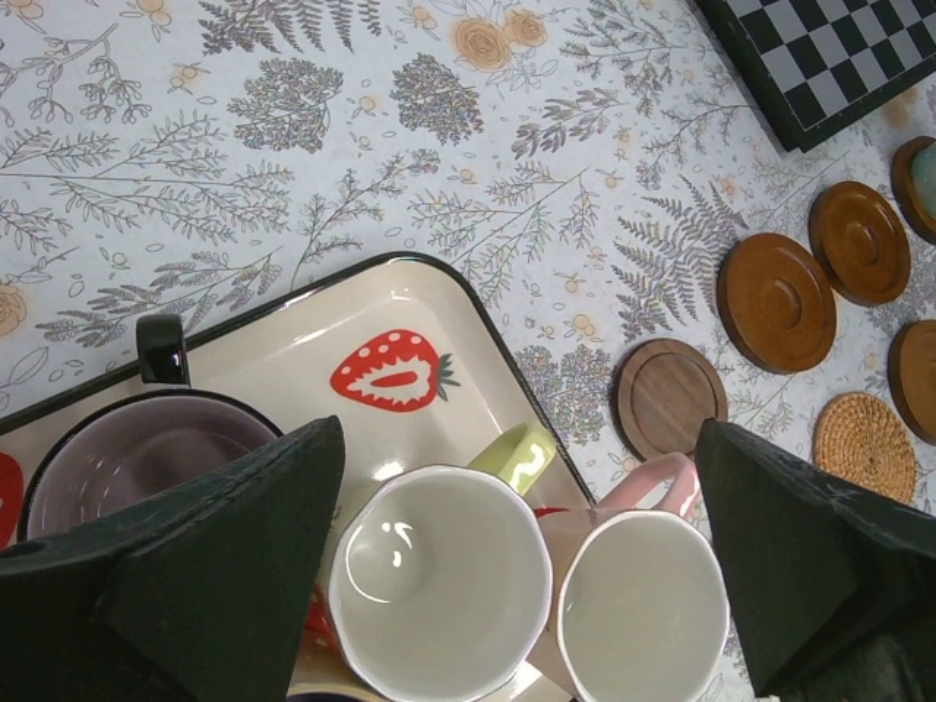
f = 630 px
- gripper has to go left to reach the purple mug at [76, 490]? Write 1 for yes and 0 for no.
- 1
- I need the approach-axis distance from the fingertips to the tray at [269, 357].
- 12.6 cm
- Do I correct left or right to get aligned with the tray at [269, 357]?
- Left
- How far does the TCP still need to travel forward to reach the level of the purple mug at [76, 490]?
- 2.9 cm
